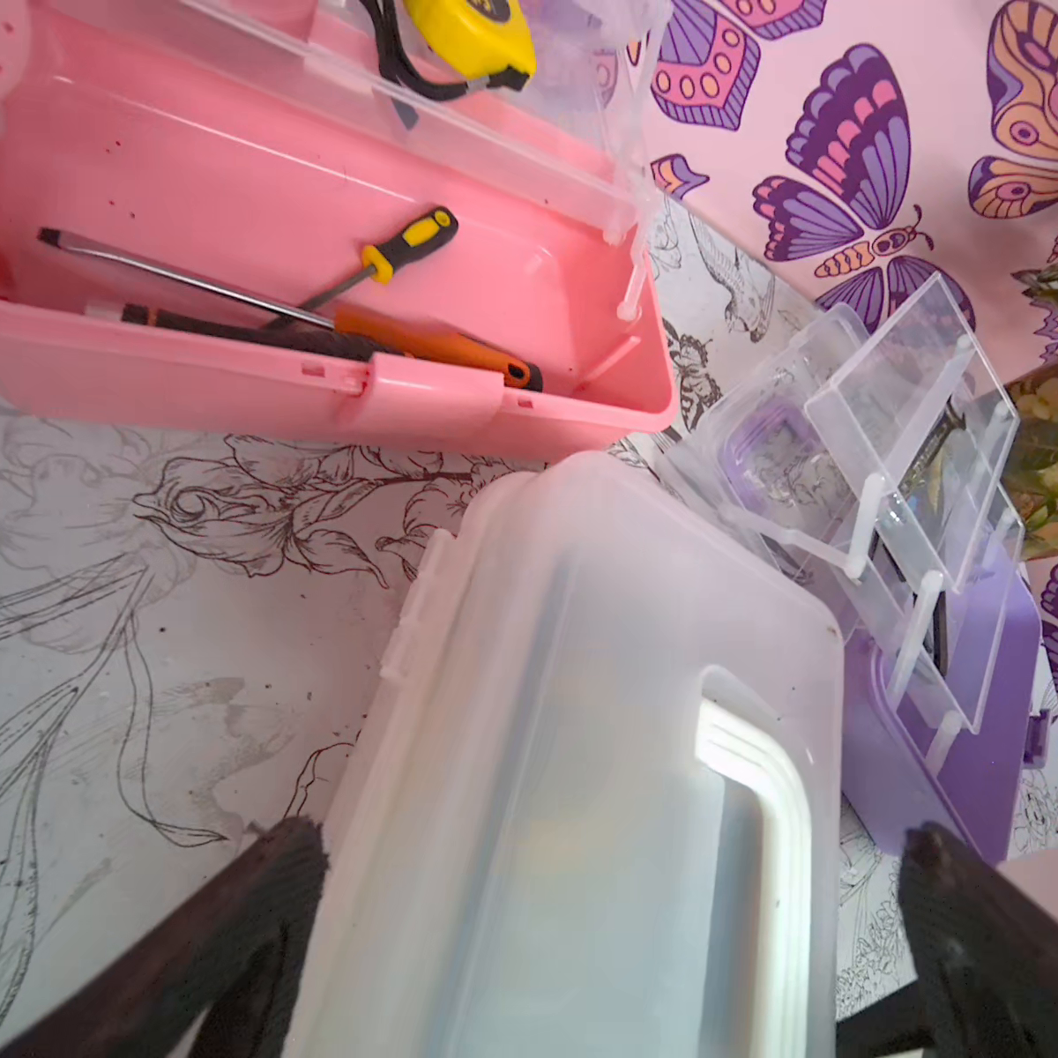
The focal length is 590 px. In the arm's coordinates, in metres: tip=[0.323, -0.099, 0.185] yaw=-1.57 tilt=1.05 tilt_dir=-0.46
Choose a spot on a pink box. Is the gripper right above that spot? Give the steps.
Pink box: pixel (254, 185)
Spot straight below the gripper: (333, 824)
Gap right in the picture ≈ -0.081 m
Gap up in the picture ≈ 0.250 m
Picture right, in the arm's axes = (cos(yaw), sin(yaw)) = (cos(-1.57), sin(-1.57)) = (0.001, -1.000)
Picture up, in the arm's axes = (-sin(yaw), cos(yaw)) = (1.000, 0.001)
Move = gap right * picture right + gap up * picture up = -0.081 * (0.001, -1.000) + 0.250 * (1.000, 0.001) = (0.250, 0.081) m
Goal = tip + move = (0.323, -0.099) + (0.250, 0.081) = (0.573, -0.018) m
Distance to move = sqrt(0.250^2 + 0.081^2) = 0.263 m
Lined up (within 0.02 m)? 0.263 >= 0.02, so no
